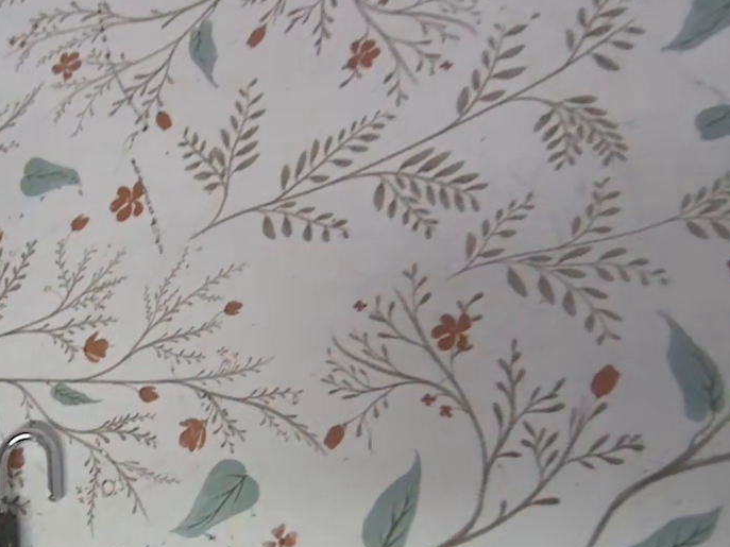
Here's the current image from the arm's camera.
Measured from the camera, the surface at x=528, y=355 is 24.2 centimetres away.
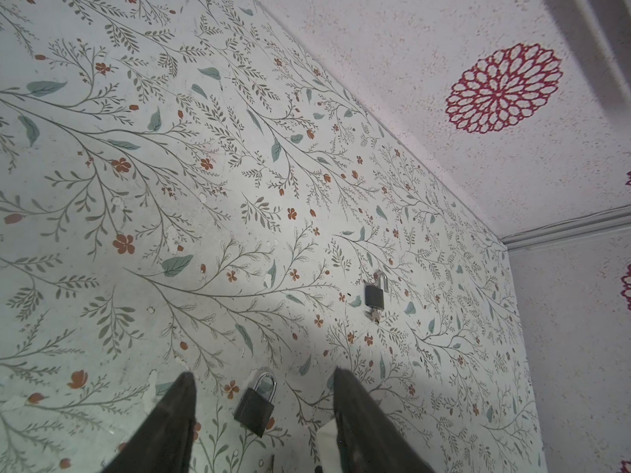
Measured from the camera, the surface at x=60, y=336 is 17.1 centimetres away.
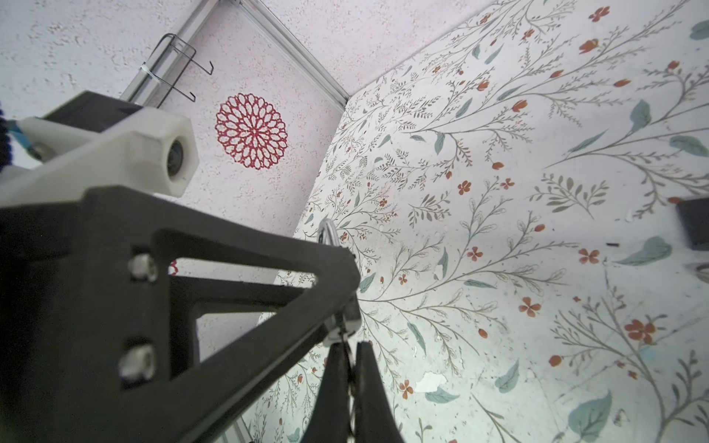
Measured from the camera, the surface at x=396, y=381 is 25.0 centimetres away.
